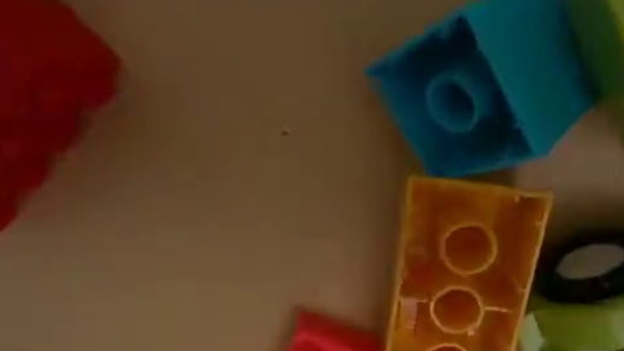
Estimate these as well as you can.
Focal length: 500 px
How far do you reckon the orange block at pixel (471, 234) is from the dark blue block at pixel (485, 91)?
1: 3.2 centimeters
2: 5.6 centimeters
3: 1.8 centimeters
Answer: 1
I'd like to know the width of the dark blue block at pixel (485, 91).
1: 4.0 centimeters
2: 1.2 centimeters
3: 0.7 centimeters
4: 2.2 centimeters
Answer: 1
